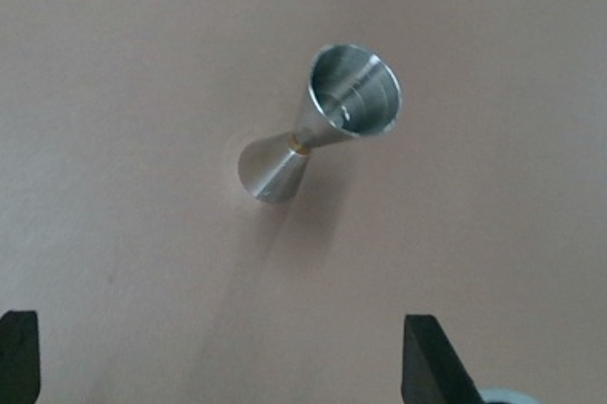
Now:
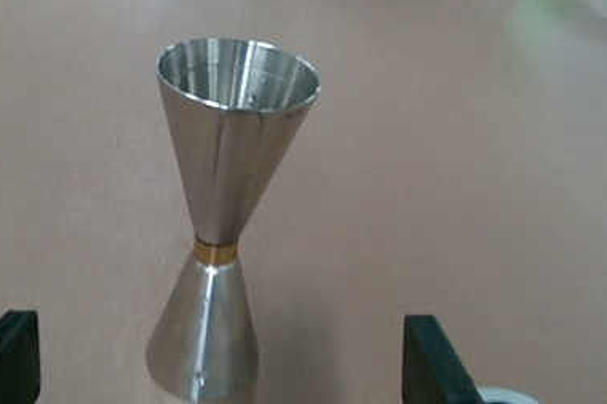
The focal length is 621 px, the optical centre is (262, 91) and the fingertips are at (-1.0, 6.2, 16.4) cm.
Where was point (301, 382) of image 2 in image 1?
[316, 209]
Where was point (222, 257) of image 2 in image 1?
[301, 151]
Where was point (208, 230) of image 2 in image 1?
[300, 136]
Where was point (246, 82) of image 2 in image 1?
[351, 101]
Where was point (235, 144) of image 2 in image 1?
[326, 135]
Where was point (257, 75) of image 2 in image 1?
[359, 103]
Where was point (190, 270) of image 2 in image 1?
[281, 144]
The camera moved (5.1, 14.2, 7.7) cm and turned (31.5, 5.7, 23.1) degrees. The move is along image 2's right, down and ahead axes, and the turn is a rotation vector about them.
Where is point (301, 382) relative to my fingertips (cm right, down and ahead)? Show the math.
In image 1: (316, 209)
Lens distortion: small
Corrected for the turn = (316, 209) rotated by (-31.5, -5.7, -23.1) degrees = (398, 607)
Disparity in y = 607 - 382 = 225 px
Pixels from centre = 607 - 91 = 516 px
Depth = (focal length · move down - pixels from centre · move ahead) / disparity = (621 · 14.2 - 516 · 7.7) / 225 = (8818.2 - 3973.2) / 225 = 4845 / 225 = 21.5 cm
Right of the camera = (x - centre x) · depth / focal length = (301 - 262) · 21.5 / 621 = 1.4 cm
Down from the camera = (y - centre y) · depth / focal length = (382 - 91) · 21.5 / 621 = 10.1 cm
From the fingertips = (right, down, depth) - fingertips = (1.4, 10.1, 21.5) - (-1.0, 6.2, 16.4) = (2.4, 3.9, 5.1) cm
Between the fingers? no
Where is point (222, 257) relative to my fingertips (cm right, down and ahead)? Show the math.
In image 1: (301, 151)
Lens distortion: small
Corrected for the turn = (301, 151) rotated by (-31.5, -5.7, -23.1) degrees = (346, 533)
Disparity in y = 533 - 257 = 276 px
Pixels from centre = 533 - 91 = 442 px
Depth = (focal length · move down - pixels from centre · move ahead) / disparity = (621 · 14.2 - 442 · 7.7) / 276 = (8818.2 - 3403.4) / 276 = 5414.8 / 276 = 19.6 cm
Right of the camera = (x - centre x) · depth / focal length = (222 - 262) · 19.6 / 621 = -1.3 cm
Down from the camera = (y - centre y) · depth / focal length = (257 - 91) · 19.6 / 621 = 5.2 cm
From the fingertips = (right, down, depth) - fingertips = (-1.3, 5.2, 19.6) - (-1.0, 6.2, 16.4) = (-0.3, -1.0, 3.2) cm
Between the fingers? no
